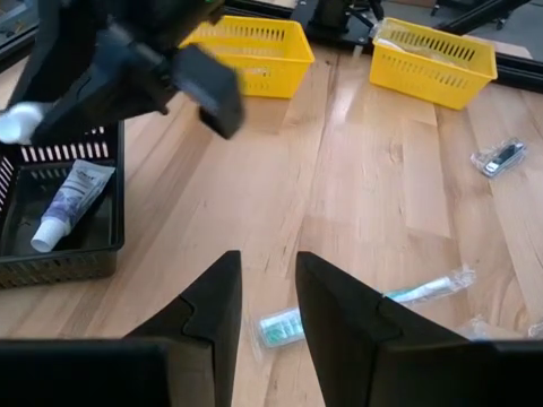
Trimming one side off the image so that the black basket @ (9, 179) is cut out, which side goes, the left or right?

left

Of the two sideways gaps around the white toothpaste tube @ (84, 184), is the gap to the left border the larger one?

no

